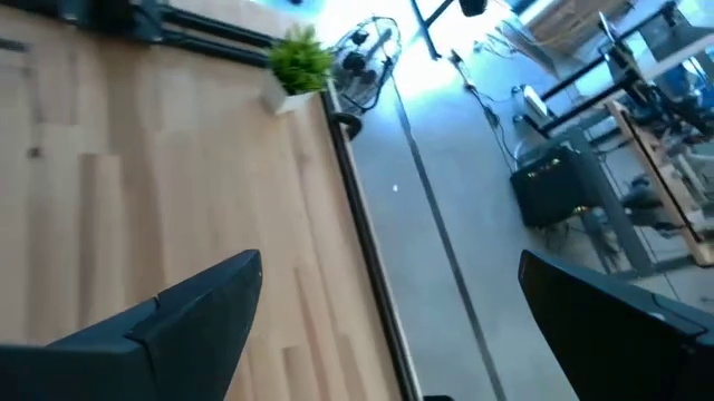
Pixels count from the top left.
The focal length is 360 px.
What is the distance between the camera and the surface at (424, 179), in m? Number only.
2.34

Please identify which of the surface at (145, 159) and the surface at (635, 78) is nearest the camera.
surface at (145, 159)

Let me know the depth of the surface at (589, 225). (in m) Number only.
2.92

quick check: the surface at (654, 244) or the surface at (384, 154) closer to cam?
surface at (384, 154)

